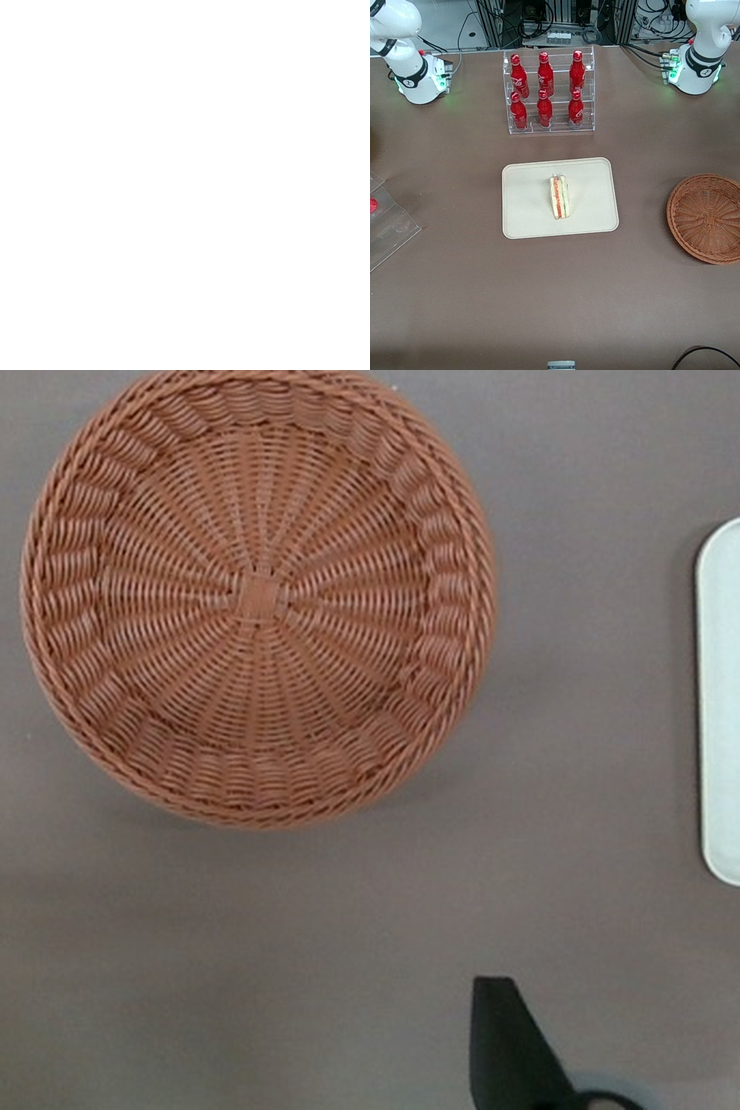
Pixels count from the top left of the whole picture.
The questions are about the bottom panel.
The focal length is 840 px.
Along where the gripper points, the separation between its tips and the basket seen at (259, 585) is 407 millimeters.
